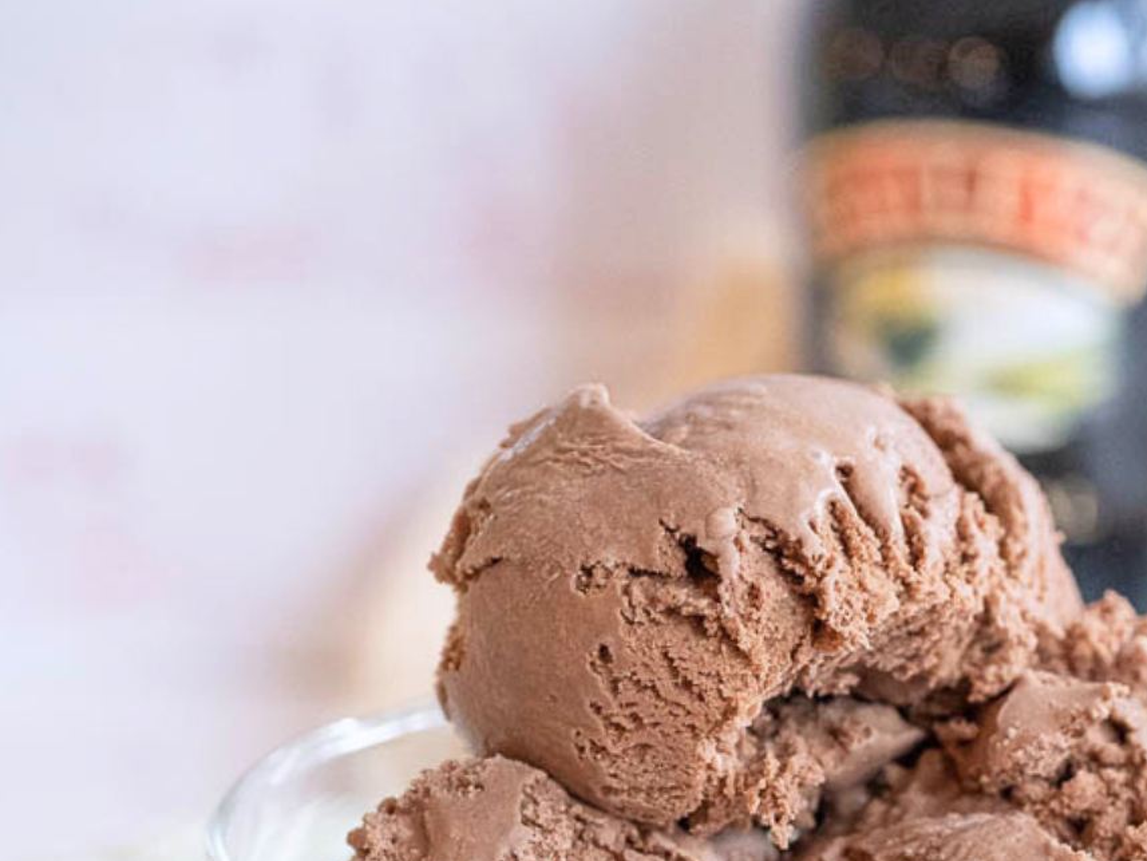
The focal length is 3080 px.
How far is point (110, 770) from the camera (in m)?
0.644
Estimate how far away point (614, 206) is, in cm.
70.0
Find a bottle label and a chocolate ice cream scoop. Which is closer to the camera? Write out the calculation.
Bottle label: pixel (987, 264), depth ≈ 55.5 cm
Chocolate ice cream scoop: pixel (738, 592), depth ≈ 28.1 cm
Compare the depths: 28.1 < 55.5
Closer: chocolate ice cream scoop
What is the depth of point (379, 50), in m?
0.655
